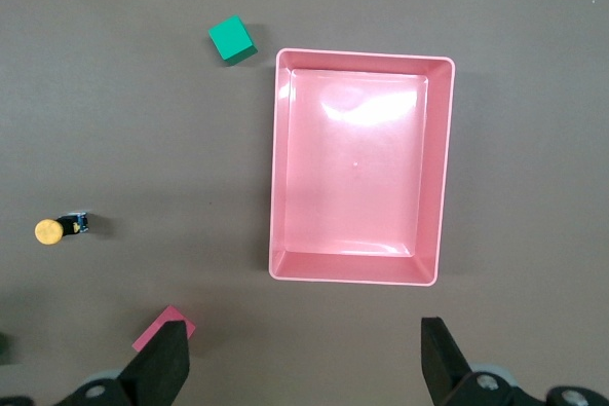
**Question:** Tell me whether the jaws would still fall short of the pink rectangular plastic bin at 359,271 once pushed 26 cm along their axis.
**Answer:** yep

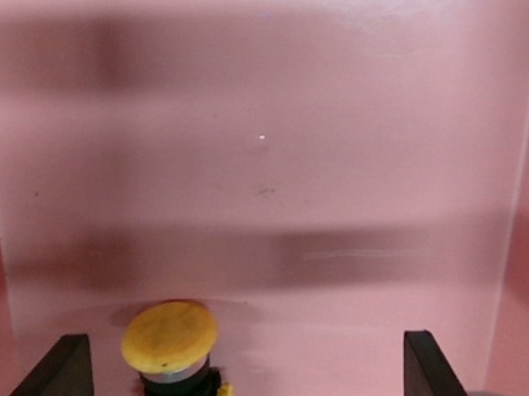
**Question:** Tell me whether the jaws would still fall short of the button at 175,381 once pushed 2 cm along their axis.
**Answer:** yep

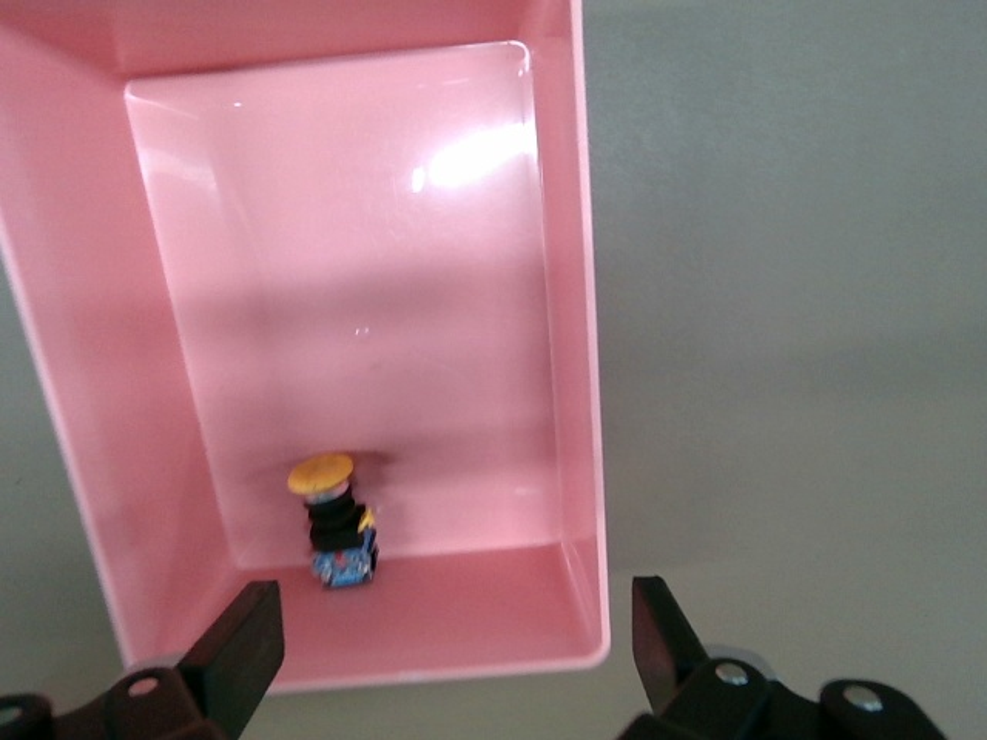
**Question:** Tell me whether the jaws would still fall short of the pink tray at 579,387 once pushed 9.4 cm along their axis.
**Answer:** yep

